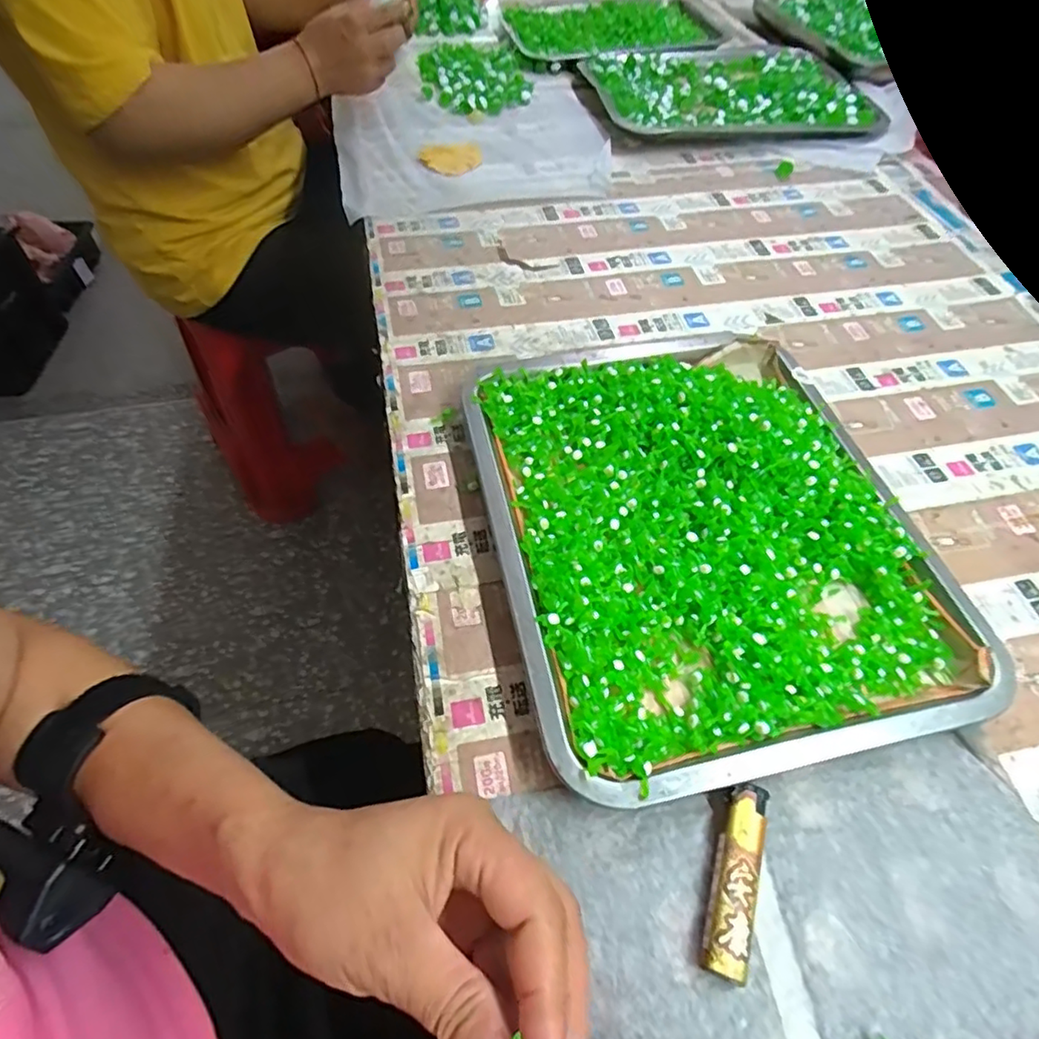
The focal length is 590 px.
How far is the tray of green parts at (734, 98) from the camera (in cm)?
76.5
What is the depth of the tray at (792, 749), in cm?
37.9
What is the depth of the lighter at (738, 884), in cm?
27.3
